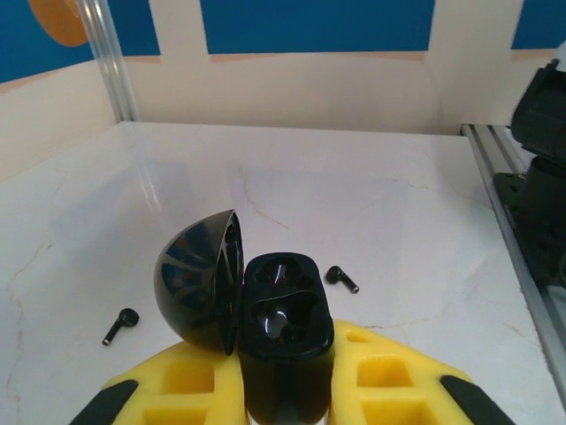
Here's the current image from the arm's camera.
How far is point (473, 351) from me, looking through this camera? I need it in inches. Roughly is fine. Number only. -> 10
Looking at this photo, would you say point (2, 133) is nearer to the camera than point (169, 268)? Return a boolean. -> False
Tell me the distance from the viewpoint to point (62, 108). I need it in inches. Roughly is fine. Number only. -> 26
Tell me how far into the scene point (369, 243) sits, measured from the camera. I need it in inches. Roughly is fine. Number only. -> 14
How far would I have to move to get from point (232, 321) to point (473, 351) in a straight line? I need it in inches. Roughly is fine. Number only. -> 10
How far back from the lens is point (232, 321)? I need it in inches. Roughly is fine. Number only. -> 3
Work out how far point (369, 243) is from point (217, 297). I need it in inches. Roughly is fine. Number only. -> 12
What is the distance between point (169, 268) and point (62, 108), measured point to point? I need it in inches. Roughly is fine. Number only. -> 30
